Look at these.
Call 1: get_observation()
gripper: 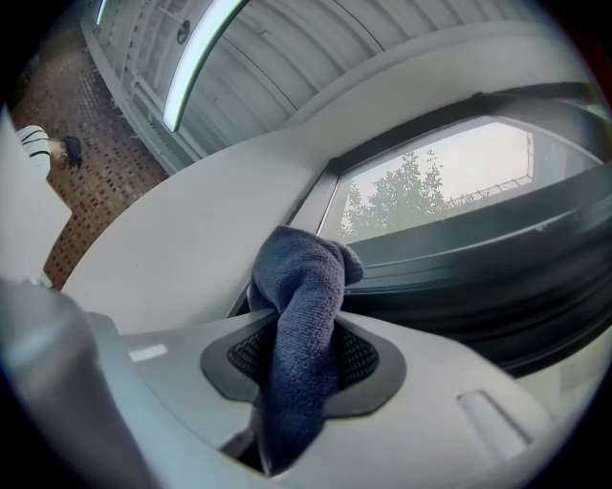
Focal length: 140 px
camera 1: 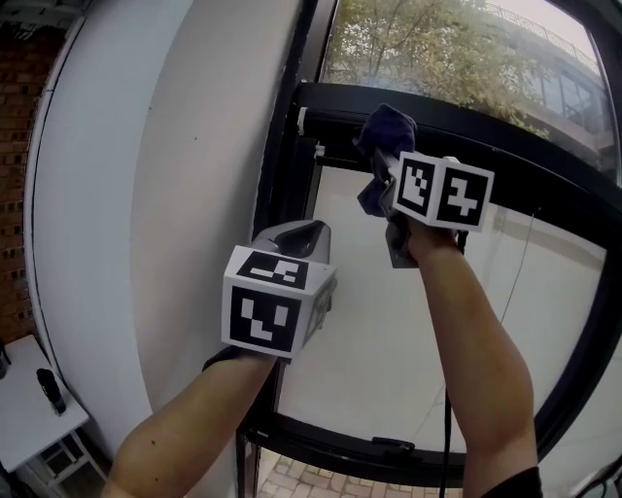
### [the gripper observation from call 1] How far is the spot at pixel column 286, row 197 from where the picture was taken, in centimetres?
Depth: 47.1 centimetres.

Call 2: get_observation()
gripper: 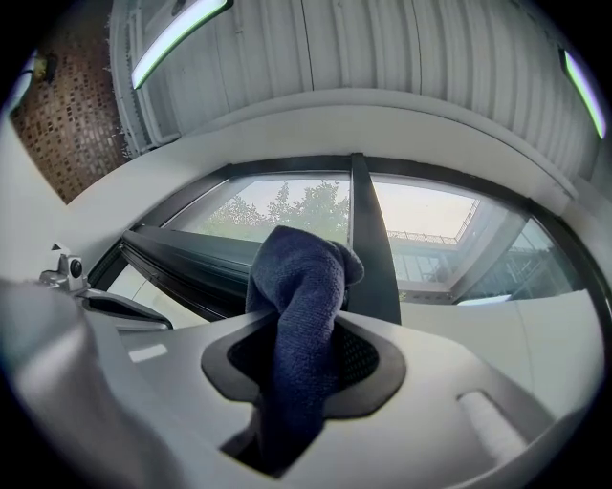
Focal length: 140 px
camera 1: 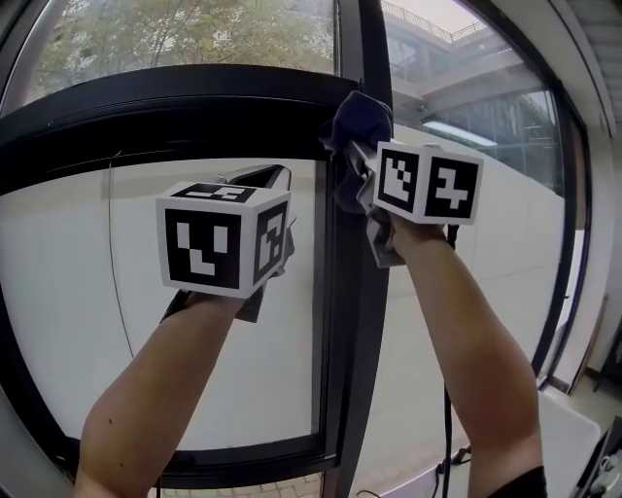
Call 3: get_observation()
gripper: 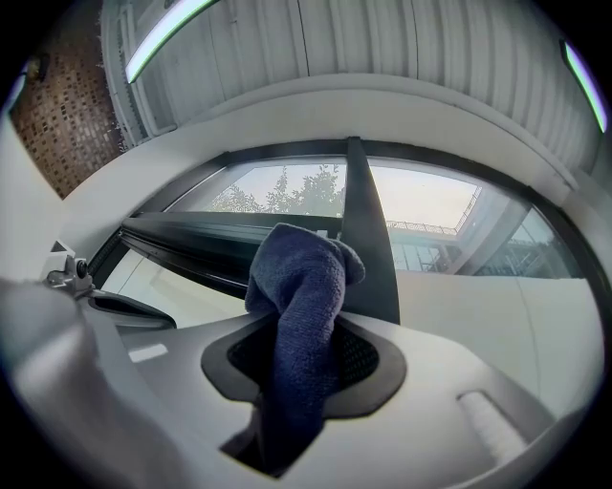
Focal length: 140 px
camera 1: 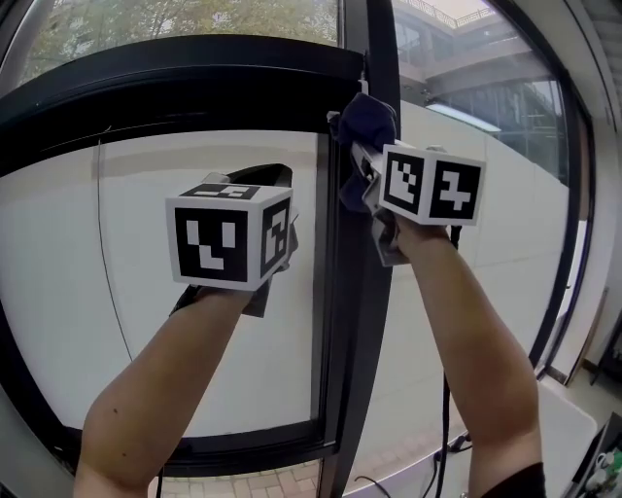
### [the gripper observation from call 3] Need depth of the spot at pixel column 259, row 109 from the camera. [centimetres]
The camera is 70.1 centimetres from the spot at pixel column 259, row 109.

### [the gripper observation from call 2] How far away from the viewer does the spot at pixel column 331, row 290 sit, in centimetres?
It's roughly 8.1 centimetres from the lens.

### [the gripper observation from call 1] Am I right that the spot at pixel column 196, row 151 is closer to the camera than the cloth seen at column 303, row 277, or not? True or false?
False

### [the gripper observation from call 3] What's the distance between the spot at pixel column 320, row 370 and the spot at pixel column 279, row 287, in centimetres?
It comes to 5.8 centimetres.

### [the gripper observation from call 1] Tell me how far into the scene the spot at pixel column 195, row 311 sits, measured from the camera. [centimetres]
Its depth is about 20.8 centimetres.

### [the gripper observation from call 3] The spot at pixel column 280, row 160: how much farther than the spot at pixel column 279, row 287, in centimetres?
Roughly 81.6 centimetres farther from the camera.

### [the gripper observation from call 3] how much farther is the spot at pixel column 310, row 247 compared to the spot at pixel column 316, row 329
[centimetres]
2.6 centimetres more distance.

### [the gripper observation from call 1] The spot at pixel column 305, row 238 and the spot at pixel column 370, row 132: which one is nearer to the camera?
It looks like the spot at pixel column 305, row 238 is nearer.

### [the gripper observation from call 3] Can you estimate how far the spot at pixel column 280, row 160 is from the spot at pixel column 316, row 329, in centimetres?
About 104.5 centimetres apart.

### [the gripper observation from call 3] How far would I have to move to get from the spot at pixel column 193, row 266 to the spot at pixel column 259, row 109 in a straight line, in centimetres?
About 102.2 centimetres apart.

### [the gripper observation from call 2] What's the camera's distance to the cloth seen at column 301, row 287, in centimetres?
Its depth is about 8.4 centimetres.

